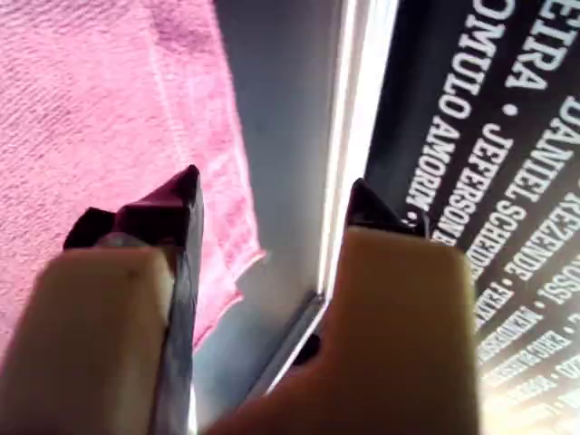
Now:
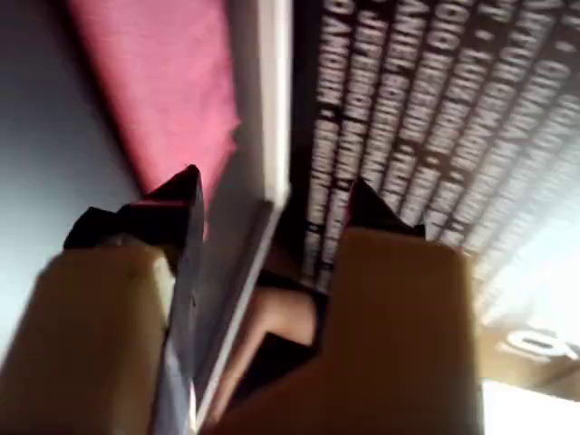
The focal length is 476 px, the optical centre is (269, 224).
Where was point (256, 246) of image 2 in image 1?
[287, 349]
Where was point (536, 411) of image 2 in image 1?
out of view
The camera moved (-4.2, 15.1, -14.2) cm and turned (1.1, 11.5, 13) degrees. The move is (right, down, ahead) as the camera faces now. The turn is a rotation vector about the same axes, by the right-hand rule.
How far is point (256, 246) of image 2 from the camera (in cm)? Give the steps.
Same point in image 1: (287, 349)
Lens distortion: small
With the camera's turn undone = (287, 349) rotated by (-1.1, -11.5, -13) degrees = (221, 363)
Parallax in y = 363 - 246 = 117 px
Pixels from centre = 363 - 224 = 139 px
Depth = (focal length × move down - pixels from centre × move ahead) / parallax = (476 × 15.1 - 139 × (-14.2)) / 117 = (7187.6 - (-1973.8)) / 117 = 9161.4 / 117 = 78.3 cm
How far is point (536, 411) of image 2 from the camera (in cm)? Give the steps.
Same point in image 1: out of view, so can't triangulate
Depth by eye ≈ 140.6 cm
